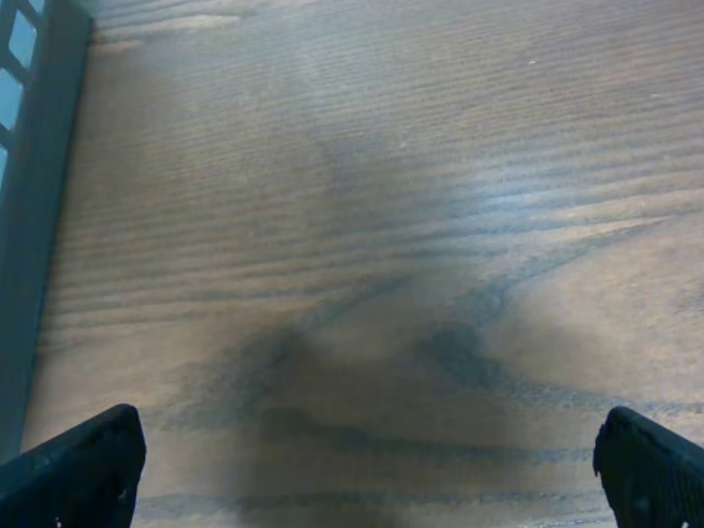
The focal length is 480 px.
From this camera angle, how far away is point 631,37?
231 mm

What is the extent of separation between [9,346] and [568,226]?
0.778 ft

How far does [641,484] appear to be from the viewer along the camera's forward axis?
75 millimetres

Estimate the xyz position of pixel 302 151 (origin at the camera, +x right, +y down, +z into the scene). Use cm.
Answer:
(-2.4, -5.5, 23.5)

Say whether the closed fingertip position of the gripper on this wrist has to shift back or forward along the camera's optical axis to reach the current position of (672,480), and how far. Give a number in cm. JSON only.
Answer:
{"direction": "back", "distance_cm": 2.8}

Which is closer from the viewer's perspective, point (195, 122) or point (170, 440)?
point (170, 440)

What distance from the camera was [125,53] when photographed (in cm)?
28.1

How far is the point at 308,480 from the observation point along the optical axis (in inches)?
7.01

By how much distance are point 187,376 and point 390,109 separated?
0.156 metres

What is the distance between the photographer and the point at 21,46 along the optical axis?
21.7 centimetres

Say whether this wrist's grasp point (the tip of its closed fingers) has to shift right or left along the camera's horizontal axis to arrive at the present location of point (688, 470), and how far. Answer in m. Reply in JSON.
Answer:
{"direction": "right", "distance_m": 0.047}

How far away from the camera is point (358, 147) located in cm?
23.0

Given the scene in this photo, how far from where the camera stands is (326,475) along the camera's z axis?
0.178 metres

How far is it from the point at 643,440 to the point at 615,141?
6.80 inches

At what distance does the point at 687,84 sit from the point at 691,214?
0.069m

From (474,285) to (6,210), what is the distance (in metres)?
0.198

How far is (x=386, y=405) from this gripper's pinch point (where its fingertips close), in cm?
9.2

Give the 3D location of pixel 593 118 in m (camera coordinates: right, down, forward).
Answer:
(0.112, -0.068, 0.216)

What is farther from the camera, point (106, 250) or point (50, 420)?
point (106, 250)

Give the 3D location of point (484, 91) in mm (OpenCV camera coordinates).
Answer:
(65, -85, 232)

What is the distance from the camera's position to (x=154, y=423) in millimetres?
195

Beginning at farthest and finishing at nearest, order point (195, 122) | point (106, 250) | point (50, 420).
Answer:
point (195, 122)
point (106, 250)
point (50, 420)

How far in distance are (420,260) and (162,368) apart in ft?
0.390

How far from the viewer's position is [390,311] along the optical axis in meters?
0.197

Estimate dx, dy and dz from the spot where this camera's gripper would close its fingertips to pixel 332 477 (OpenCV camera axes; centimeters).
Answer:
(-0.9, 4.6, 8.2)

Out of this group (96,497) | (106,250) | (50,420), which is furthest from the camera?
(106,250)

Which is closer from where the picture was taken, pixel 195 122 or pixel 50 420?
pixel 50 420
